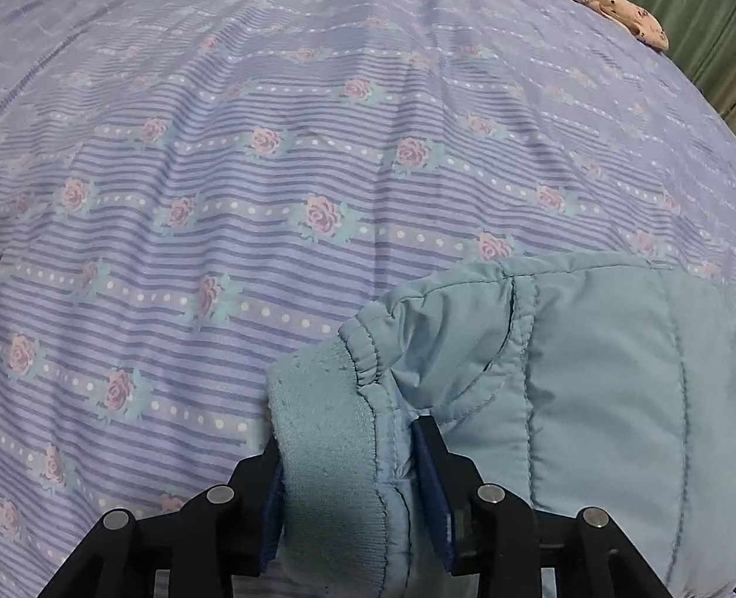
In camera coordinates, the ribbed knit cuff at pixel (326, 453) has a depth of 9cm.
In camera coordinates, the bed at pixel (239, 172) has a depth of 18cm.
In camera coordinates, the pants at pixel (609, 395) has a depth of 11cm.
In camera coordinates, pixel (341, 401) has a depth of 11cm.
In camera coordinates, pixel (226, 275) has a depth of 16cm.
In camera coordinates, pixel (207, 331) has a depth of 15cm.
